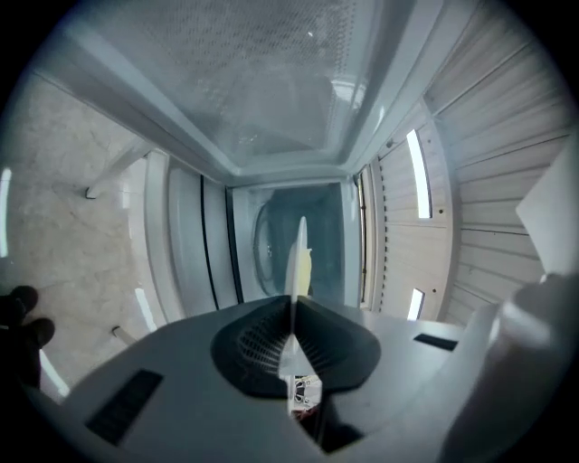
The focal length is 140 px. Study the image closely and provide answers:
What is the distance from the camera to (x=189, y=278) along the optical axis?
0.494 ft

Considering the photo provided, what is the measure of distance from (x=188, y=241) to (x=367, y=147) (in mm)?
237

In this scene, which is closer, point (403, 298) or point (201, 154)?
point (201, 154)

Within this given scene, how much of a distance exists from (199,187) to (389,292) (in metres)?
3.334

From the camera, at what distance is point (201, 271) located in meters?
0.167

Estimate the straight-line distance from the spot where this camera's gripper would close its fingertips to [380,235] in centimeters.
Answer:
301.5

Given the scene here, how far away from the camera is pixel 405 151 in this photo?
62.19 inches

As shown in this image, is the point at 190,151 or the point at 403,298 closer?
the point at 190,151

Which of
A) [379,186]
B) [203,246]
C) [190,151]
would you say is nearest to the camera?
[190,151]

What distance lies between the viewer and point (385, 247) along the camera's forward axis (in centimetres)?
249.8

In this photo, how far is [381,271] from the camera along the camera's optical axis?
99.58 inches

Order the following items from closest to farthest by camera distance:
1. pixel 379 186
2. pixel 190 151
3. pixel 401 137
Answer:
pixel 190 151 → pixel 401 137 → pixel 379 186

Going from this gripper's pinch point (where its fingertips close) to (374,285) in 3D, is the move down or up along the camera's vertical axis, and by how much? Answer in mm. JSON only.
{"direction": "down", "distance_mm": 1154}

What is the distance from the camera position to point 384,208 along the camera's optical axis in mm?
2456

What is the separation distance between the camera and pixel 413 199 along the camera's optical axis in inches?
63.81

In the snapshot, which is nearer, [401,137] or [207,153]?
[207,153]

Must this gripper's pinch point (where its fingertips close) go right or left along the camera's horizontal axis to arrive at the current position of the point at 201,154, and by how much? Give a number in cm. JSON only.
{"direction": "left", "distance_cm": 10.4}

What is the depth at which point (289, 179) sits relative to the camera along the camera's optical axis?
0.205m

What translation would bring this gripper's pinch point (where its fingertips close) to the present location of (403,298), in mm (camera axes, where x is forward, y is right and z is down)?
(1735, 1997, 1159)

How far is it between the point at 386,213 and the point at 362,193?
27.64 inches

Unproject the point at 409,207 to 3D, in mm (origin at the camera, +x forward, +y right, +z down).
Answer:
(1747, 1888, -363)

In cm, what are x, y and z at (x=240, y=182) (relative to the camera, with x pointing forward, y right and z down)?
(20.3, -7.9, -7.7)

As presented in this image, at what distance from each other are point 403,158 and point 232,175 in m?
2.647

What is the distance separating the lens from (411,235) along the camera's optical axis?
1.748 metres

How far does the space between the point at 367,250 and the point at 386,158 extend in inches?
75.88

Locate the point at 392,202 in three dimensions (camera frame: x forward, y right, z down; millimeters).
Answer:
(2183, 1907, -531)

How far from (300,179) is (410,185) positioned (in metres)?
2.418
